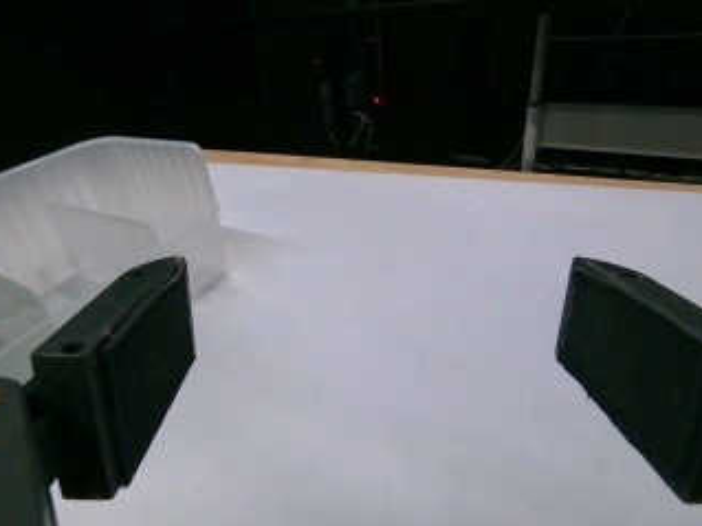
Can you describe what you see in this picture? My open dark gripper jaws are over a white surface with a translucent plastic container on the left, and the background is dark with small red lights.
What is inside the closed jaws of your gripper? Nothing; the jaws are open.
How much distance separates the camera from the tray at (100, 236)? Approx. 0.325 m.
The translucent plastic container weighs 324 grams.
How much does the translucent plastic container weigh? The translucent plastic container weighs 324 grams.
